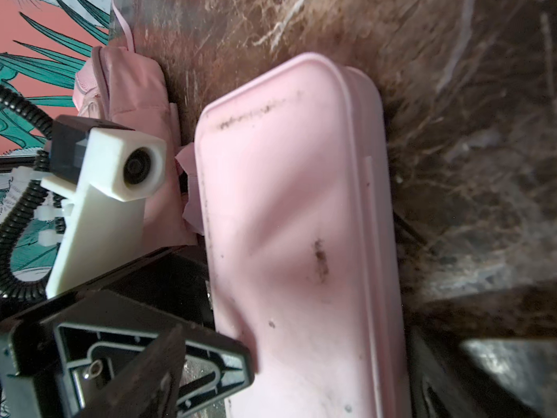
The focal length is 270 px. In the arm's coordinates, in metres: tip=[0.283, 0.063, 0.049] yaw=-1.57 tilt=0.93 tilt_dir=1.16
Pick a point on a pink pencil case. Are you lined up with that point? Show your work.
Pink pencil case: pixel (291, 157)
Spot straight below the gripper: (290, 341)
Offset right in the image ≈ 0.000 m
Offset up in the image ≈ 0.060 m
Image right, in the arm's axes = (cos(yaw), sin(yaw)) = (cos(-1.57), sin(-1.57)) = (0.001, -1.000)
Image up, in the arm's axes = (-sin(yaw), cos(yaw)) = (1.000, 0.001)
Move = offset right × image right + offset up × image up = 0.000 × (0.001, -1.000) + 0.060 × (1.000, 0.001) = (0.060, 0.000) m
Goal = tip + move = (0.283, 0.063) + (0.060, 0.000) = (0.343, 0.063) m
Distance to move = √(0.060² + 0.000²) = 0.060 m
Lined up (within 0.02 m)? 0.060 ≥ 0.02, so no
